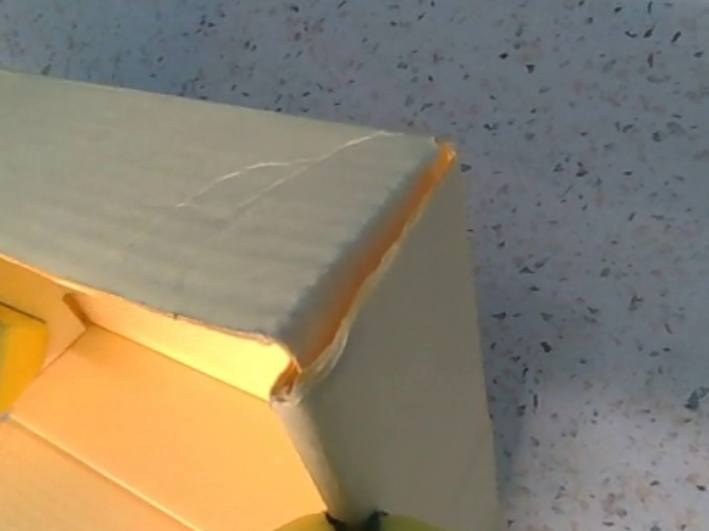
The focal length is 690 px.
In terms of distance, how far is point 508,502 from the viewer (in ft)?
0.54

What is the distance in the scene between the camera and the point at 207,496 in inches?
7.40

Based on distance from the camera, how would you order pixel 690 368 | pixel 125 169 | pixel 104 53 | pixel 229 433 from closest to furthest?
1. pixel 125 169
2. pixel 690 368
3. pixel 229 433
4. pixel 104 53

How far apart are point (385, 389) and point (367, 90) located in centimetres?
13.4

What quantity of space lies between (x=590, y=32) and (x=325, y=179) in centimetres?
11.9

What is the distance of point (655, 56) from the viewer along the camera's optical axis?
0.17 m

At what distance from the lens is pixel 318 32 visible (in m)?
0.22

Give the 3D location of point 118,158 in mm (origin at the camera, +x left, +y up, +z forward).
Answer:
(35, 16, 103)

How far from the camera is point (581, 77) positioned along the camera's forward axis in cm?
17.8

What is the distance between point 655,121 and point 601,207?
2.4 centimetres

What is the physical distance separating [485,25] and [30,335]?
0.15 m

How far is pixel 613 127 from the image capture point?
0.563 ft

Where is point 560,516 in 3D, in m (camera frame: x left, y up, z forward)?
(-0.049, -0.059, 0.159)

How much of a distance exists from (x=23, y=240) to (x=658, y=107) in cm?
14.5

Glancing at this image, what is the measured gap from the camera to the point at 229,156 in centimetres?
9.8

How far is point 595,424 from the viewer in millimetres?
160

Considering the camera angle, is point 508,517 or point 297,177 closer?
point 297,177

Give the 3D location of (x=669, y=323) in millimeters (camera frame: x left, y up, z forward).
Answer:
(-73, -13, 158)

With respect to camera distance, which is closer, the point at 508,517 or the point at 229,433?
the point at 508,517

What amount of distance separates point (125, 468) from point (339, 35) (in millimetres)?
146

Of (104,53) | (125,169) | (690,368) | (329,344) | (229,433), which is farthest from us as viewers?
(104,53)

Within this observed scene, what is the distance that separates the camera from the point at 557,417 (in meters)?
0.16

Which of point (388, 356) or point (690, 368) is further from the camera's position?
point (690, 368)
